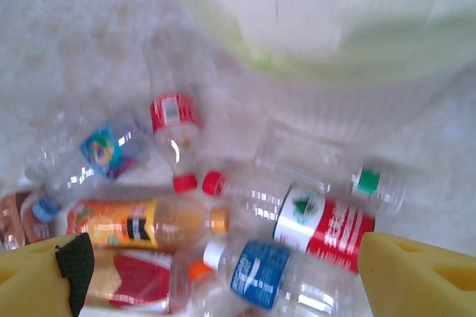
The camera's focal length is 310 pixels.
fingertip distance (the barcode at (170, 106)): 0.327 metres
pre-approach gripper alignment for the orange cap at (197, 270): left 0.029 metres, then down 0.225 metres
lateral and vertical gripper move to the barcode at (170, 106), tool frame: left 0.069 metres, then down 0.074 metres
